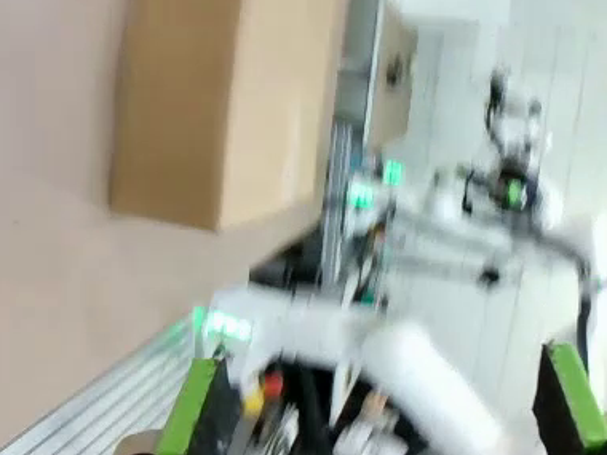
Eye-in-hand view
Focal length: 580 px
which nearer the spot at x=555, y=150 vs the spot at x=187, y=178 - the spot at x=187, y=178
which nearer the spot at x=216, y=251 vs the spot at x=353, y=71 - the spot at x=216, y=251
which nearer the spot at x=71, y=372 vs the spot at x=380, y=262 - the spot at x=71, y=372
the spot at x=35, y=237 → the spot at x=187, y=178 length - 4.9 inches
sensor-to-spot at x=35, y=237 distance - 14.9 inches
